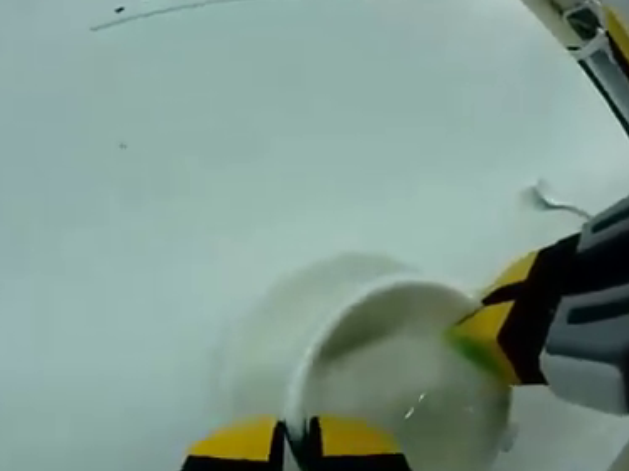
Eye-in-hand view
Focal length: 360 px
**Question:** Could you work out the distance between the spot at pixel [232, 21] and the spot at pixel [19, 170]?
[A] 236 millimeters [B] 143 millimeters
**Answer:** [A] 236 millimeters

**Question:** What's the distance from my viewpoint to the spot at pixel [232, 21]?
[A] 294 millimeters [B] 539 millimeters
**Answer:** [A] 294 millimeters

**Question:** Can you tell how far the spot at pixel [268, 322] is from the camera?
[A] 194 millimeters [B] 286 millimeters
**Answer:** [A] 194 millimeters

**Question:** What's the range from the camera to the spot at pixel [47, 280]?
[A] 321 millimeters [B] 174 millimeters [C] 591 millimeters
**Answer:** [B] 174 millimeters

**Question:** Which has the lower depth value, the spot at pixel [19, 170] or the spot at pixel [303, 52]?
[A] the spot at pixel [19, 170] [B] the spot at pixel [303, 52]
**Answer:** [A] the spot at pixel [19, 170]

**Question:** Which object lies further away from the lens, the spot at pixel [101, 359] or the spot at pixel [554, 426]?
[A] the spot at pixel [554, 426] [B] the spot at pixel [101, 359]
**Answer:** [A] the spot at pixel [554, 426]

